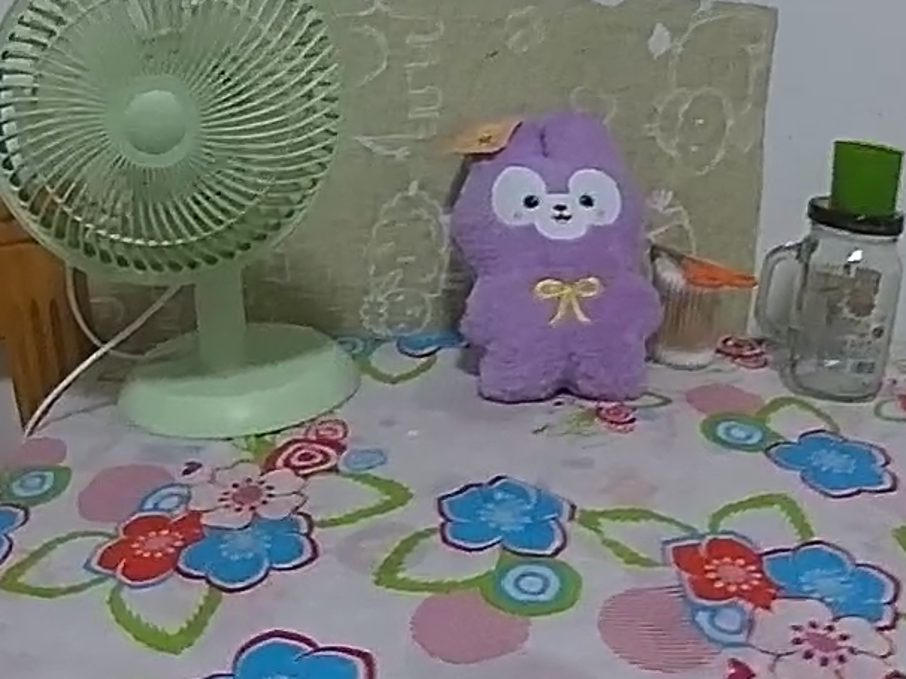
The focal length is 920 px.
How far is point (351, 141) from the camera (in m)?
0.68
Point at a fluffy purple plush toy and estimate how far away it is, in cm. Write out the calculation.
Location: (550, 220)
Edges: (472, 266), (646, 251)
Apparent span = √((646 − 472)² + (266 − 251)²) = 175 px
True span ≈ 12.5 cm
Depth = focal length × true span ÷ apparent span = 920 × 12.5 ÷ 175 = 65.7 cm
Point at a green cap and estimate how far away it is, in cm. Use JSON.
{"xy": [864, 185], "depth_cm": 58.8}
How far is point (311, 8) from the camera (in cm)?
44.8
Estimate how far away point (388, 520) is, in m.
0.49
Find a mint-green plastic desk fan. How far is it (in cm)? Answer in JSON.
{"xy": [160, 85], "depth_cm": 43.3}
